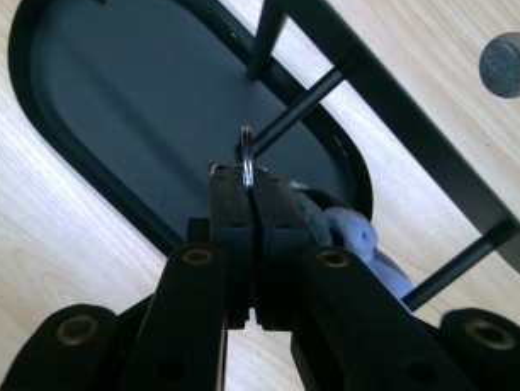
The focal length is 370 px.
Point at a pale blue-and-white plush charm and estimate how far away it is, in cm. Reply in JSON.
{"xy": [350, 230], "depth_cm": 13.9}
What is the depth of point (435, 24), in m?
0.28
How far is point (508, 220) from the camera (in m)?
0.10
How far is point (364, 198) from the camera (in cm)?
28.8
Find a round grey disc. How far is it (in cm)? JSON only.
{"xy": [510, 63], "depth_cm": 28.5}
